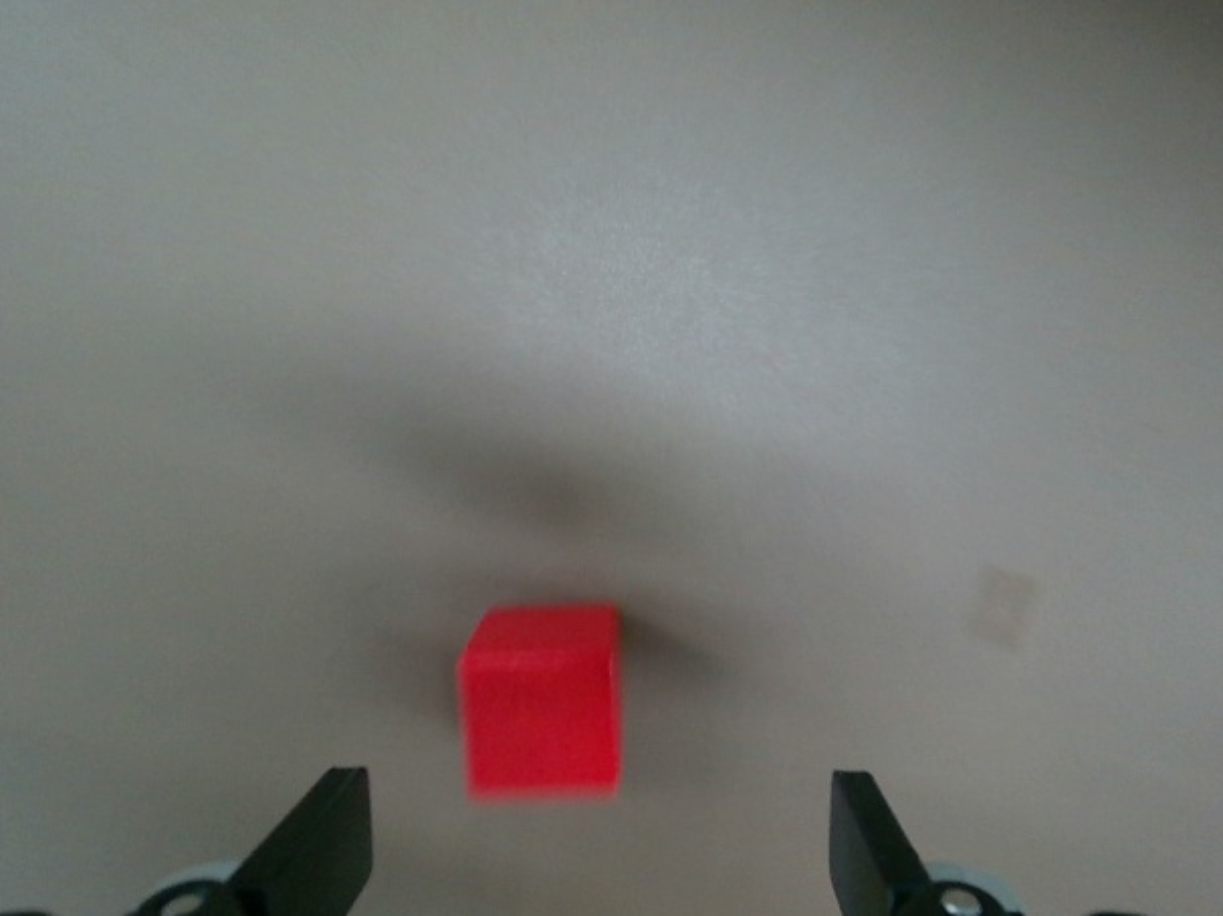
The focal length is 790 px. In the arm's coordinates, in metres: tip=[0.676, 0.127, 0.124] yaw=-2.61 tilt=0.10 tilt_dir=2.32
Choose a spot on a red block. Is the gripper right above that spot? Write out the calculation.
Red block: pixel (539, 664)
Where the gripper would land: (614, 624)
Error right in the image ≈ -0.023 m
Error up in the image ≈ -0.006 m
Image right, in the arm's axes = (cos(yaw), sin(yaw)) = (cos(-2.61), sin(-2.61)) = (-0.862, -0.507)
Image up, in the arm's axes = (-sin(yaw), cos(yaw)) = (0.507, -0.862)
Move = error right · image right + error up · image up = -0.023 · (-0.862, -0.507) + (-0.006) · (0.507, -0.862) = (0.017, 0.017) m
Target = tip + move = (0.676, 0.127) + (0.017, 0.017) = (0.693, 0.144) m
Distance to move = √(0.017² + 0.017²) = 0.024 m
Lined up (within 0.02 m)? 0.024 ≥ 0.02, so no
